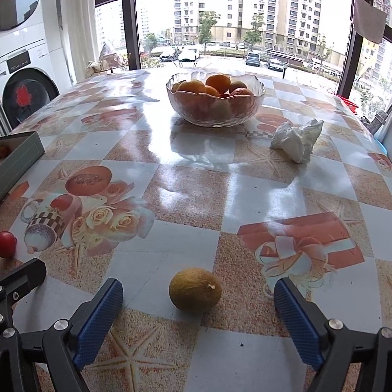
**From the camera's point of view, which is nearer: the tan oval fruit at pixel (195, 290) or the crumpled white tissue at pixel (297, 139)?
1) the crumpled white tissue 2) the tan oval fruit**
2

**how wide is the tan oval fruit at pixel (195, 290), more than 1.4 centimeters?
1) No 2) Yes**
2

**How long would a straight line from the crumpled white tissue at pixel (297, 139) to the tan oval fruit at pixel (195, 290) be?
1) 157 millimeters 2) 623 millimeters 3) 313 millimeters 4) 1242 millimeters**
1

